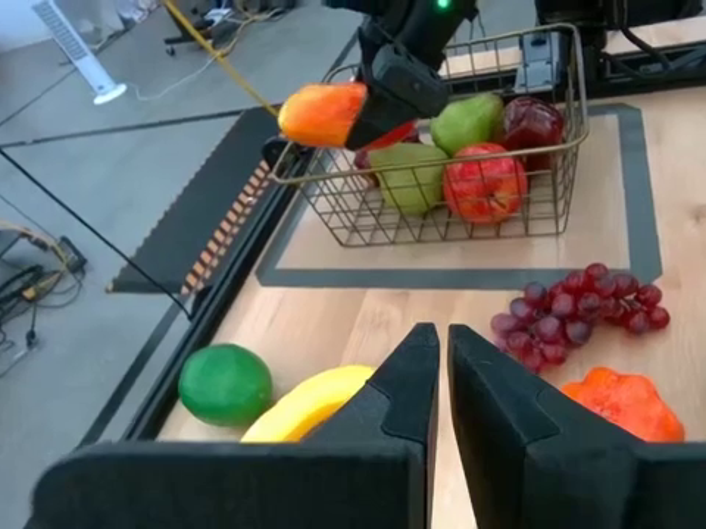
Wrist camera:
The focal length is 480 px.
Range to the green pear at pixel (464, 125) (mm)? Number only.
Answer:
515
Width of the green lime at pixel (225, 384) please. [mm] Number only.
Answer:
75
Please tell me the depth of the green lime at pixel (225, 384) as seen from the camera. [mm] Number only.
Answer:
382
